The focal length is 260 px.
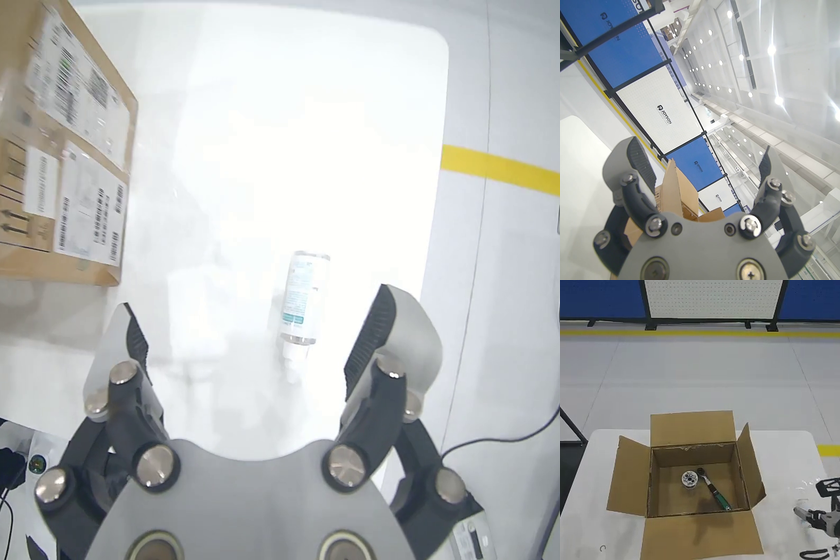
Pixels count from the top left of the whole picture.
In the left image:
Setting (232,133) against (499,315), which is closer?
(232,133)

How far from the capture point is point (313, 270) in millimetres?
271

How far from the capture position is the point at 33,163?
0.179 metres

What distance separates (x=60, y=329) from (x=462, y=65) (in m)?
1.568

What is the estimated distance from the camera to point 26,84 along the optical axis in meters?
0.162

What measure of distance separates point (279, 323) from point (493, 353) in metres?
0.929

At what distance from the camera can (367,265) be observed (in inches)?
12.24

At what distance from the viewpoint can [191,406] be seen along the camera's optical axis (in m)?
0.305

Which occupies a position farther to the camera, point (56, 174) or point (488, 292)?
point (488, 292)

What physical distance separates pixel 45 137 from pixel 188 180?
0.149 m

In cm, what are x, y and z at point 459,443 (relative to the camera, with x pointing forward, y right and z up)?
(82.5, 58.1, -53.3)

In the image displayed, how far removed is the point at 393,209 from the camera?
31.4 cm

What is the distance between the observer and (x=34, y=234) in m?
0.188

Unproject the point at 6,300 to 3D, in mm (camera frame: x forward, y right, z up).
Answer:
(307, -362, -28)

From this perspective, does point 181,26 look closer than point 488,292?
Yes

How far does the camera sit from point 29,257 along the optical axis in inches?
7.32

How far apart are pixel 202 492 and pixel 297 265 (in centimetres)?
22.7
